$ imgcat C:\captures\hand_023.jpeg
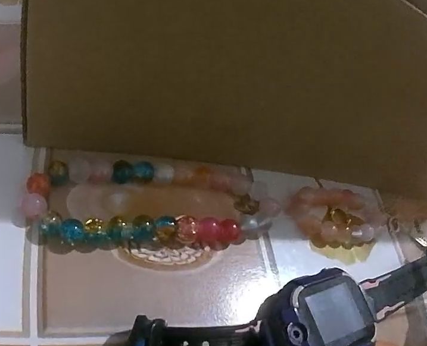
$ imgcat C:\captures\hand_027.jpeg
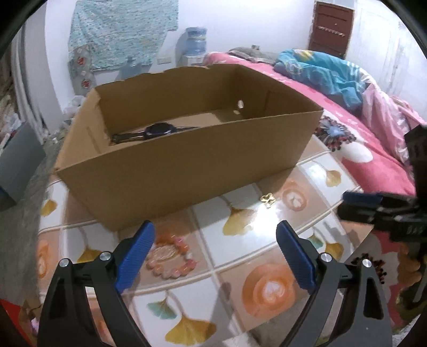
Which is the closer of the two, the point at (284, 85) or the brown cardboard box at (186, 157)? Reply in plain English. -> Of the brown cardboard box at (186, 157) and the point at (284, 85), the one nearer the lens is the brown cardboard box at (186, 157).
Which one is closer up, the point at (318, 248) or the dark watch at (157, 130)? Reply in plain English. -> Measured from the camera, the closer of the point at (318, 248) and the dark watch at (157, 130) is the point at (318, 248).
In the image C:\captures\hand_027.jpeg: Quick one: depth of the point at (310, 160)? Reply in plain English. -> The distance between the camera and the point at (310, 160) comes out to 26.2 cm.
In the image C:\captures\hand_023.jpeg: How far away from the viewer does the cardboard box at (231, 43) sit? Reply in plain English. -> The cardboard box at (231, 43) lies at roughly 12.0 cm from the camera.
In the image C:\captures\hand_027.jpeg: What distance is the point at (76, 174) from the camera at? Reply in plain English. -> The point at (76, 174) lies at roughly 8.9 cm from the camera.
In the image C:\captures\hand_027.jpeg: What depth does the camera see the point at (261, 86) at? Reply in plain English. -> Seen from the camera, the point at (261, 86) lies at a depth of 25.5 cm.
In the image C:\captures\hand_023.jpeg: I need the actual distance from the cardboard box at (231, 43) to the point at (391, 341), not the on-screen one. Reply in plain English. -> The segment joining the cardboard box at (231, 43) and the point at (391, 341) has a length of 15.5 cm.
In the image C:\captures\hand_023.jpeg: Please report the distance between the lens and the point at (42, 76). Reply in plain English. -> Seen from the camera, the point at (42, 76) lies at a depth of 11.8 cm.
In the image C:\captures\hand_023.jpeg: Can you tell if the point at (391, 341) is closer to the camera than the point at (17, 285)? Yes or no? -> No
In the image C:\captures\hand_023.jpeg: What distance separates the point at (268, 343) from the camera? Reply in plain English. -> Seen from the camera, the point at (268, 343) lies at a depth of 9.6 cm.
